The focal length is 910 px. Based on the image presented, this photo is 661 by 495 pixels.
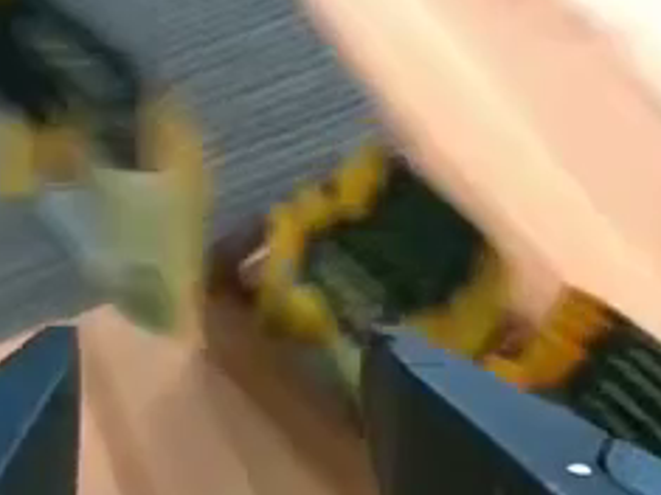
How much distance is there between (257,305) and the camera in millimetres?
316

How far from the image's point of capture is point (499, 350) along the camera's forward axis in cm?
28.6

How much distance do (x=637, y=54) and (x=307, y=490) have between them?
250 millimetres

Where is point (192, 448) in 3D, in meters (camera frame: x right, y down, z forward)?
(-0.051, 0.073, 0.334)

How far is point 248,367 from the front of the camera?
1.135 ft

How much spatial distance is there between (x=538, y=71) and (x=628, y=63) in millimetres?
39

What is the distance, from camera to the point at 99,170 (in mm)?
173

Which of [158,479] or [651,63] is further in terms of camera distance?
[651,63]

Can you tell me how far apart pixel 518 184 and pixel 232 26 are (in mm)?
154

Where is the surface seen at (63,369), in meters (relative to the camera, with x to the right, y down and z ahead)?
(-0.027, 0.012, 0.090)

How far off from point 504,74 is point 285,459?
20.5cm

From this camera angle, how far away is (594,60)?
0.44 metres

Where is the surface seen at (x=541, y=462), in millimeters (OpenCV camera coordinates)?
(16, 17, 78)

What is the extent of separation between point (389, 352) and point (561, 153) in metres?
0.33

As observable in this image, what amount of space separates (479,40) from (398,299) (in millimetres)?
198

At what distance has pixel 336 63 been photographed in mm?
434

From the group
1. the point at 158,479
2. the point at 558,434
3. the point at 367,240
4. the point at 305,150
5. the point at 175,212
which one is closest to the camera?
the point at 558,434

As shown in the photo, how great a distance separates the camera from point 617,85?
43.1 cm

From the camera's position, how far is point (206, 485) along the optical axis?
327 mm

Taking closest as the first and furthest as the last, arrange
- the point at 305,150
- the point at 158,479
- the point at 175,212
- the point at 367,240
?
1. the point at 175,212
2. the point at 367,240
3. the point at 158,479
4. the point at 305,150

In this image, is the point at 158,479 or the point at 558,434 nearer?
the point at 558,434

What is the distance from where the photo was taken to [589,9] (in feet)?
1.50

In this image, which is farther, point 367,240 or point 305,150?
point 305,150
